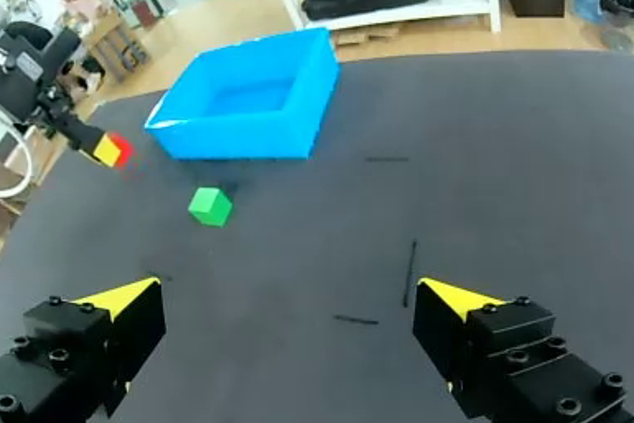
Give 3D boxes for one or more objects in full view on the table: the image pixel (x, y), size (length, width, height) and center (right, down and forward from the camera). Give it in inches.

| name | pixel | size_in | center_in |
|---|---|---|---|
| green cube | [211, 206] | [1.5, 1.3, 1.0] | [-4.4, 0.0, 14.5] |

